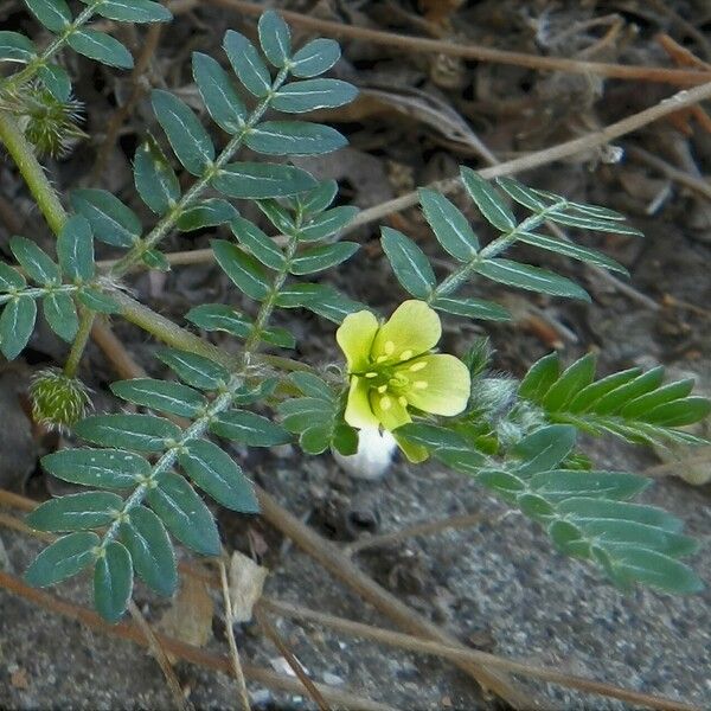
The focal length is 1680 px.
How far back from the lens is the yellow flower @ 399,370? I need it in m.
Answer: 0.142
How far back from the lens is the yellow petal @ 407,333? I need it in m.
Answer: 0.143
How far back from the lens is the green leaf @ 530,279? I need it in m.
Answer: 0.146
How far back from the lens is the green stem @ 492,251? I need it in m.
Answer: 0.149
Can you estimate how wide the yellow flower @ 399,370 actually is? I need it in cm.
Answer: 1.3
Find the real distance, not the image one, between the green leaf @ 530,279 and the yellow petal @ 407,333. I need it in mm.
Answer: 12
